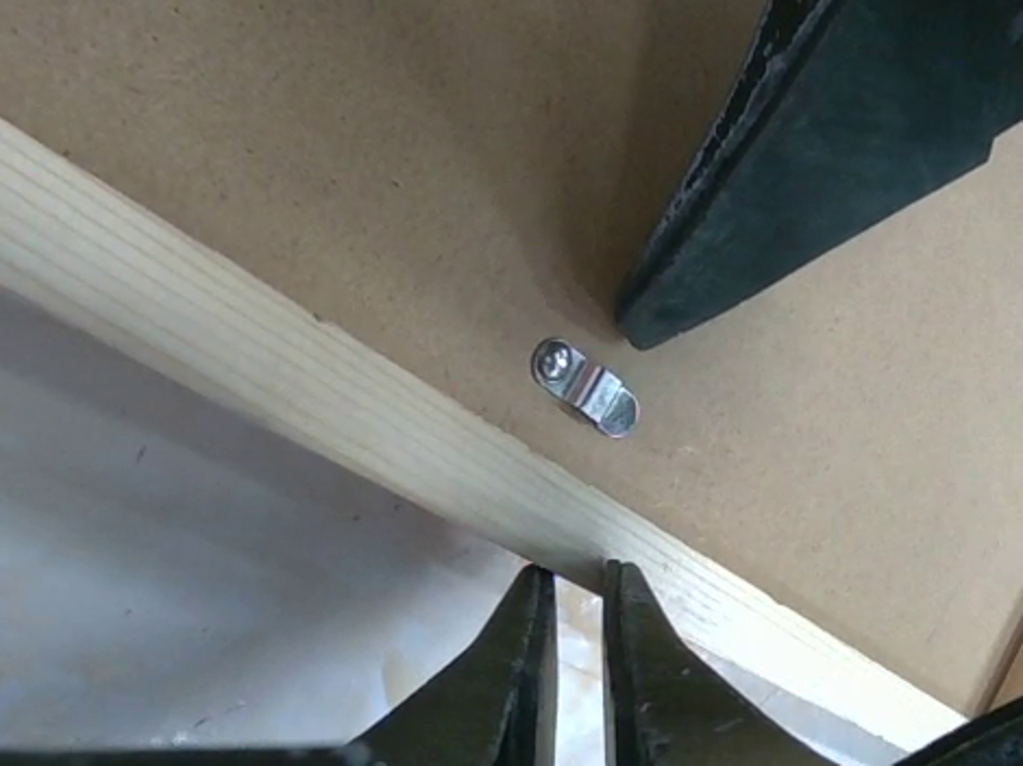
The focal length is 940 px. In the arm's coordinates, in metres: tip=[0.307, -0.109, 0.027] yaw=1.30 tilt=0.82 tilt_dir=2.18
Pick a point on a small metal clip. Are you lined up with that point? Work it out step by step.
Small metal clip: pixel (588, 388)
Spot straight below the gripper: (550, 573)
Gap right in the picture ≈ 0.005 m
Gap up in the picture ≈ 0.030 m
Picture right, in the arm's axes = (cos(yaw), sin(yaw)) = (cos(1.30), sin(1.30)) = (0.267, 0.964)
Picture up, in the arm's axes = (-sin(yaw), cos(yaw)) = (-0.964, 0.267)
Move = gap right × picture right + gap up × picture up = 0.005 × (0.267, 0.964) + 0.030 × (-0.964, 0.267) = (-0.028, 0.013) m
New position = tip + move = (0.307, -0.109) + (-0.028, 0.013) = (0.279, -0.096) m
Distance to move = √((-0.028)² + 0.013²) = 0.031 m
Lined up (within 0.02 m)? 0.031 ≥ 0.02, so no
